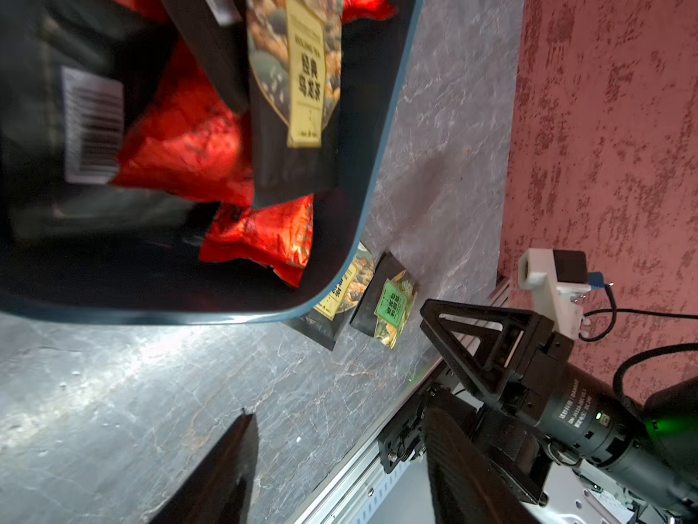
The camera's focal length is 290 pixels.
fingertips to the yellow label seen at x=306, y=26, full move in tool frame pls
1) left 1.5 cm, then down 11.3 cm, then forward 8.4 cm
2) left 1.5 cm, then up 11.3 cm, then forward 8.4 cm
2) left 1.5 cm, then up 11.3 cm, then forward 8.4 cm
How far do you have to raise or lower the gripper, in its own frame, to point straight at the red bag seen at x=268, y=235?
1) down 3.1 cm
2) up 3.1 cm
2) up 3.1 cm
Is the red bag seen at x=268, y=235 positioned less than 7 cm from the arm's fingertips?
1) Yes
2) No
2) No
